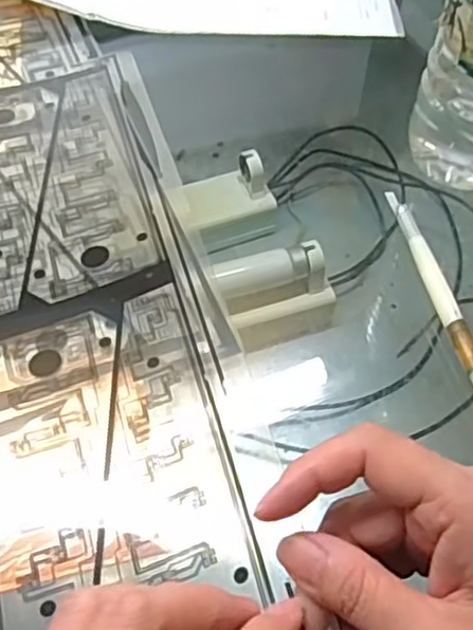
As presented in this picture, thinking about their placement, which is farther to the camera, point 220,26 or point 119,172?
point 220,26

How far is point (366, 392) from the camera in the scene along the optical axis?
0.510m

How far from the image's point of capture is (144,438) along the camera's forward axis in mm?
288

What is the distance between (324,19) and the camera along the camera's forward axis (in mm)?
472

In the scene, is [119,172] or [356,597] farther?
[119,172]

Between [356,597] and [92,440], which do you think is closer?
[356,597]

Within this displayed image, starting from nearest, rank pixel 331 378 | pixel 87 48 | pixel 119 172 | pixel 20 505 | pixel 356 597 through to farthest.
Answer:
pixel 356 597 < pixel 20 505 < pixel 119 172 < pixel 87 48 < pixel 331 378

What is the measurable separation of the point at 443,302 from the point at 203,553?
0.161m

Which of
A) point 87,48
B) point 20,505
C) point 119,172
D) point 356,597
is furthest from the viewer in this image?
point 87,48

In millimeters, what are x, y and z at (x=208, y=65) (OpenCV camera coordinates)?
(-24, -226, 620)

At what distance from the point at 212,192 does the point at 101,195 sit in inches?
8.05

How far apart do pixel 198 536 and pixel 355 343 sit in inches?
11.69

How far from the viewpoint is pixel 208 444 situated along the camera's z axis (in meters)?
0.279

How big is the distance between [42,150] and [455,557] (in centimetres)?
29.5

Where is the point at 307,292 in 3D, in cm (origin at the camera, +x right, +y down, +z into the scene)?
(5.3, -1.7, 50.9)

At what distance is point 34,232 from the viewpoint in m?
0.355

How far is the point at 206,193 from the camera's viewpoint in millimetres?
560

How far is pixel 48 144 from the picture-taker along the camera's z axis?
1.279 feet

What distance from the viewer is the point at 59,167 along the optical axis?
0.380 m

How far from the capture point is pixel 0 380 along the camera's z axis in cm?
30.9

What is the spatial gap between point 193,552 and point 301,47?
486mm

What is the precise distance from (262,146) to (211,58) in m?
0.091

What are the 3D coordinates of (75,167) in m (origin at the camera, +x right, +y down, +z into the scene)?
(-0.086, -0.080, 0.380)
